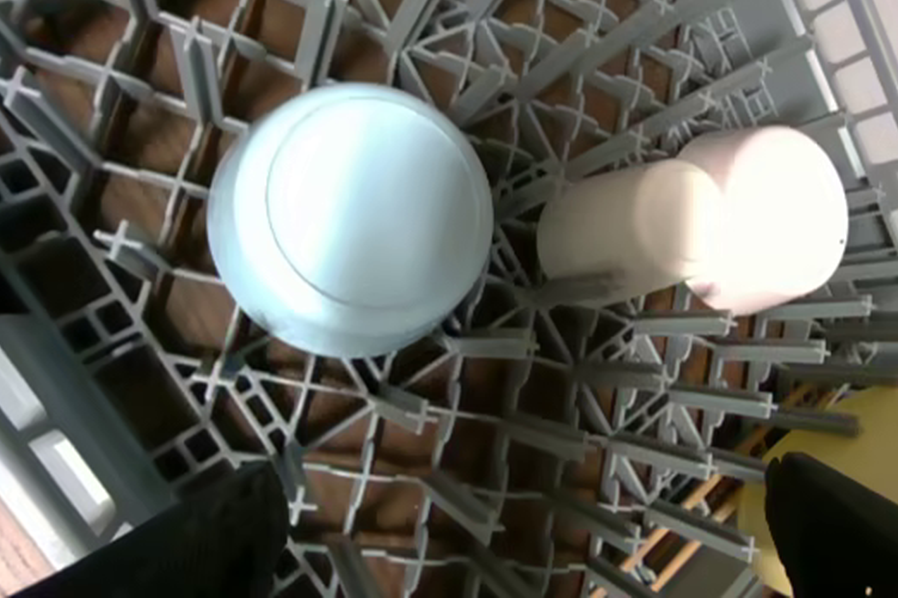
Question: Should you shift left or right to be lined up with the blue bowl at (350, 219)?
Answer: The blue bowl at (350, 219)? left.

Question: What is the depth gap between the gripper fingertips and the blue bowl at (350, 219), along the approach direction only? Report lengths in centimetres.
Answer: Looks like 12.3 cm.

